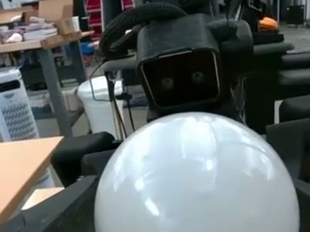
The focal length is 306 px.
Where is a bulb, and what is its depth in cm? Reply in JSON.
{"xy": [196, 210], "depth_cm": 7.3}
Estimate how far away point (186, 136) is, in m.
0.081
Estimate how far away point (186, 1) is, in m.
0.211
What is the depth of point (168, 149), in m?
0.080
